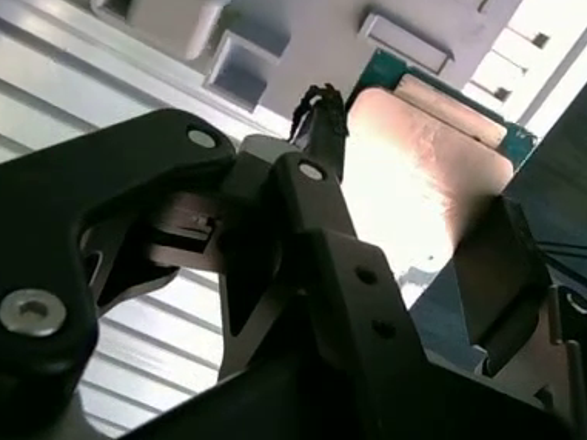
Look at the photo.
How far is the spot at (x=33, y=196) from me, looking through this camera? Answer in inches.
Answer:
3.3 inches
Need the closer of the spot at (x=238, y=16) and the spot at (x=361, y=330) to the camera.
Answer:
The spot at (x=361, y=330)
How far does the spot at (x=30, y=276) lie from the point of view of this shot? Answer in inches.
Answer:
2.9 inches
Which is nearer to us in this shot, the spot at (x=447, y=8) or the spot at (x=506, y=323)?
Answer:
The spot at (x=506, y=323)
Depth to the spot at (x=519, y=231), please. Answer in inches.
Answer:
5.5 inches
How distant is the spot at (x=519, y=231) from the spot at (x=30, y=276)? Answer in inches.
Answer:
4.2 inches
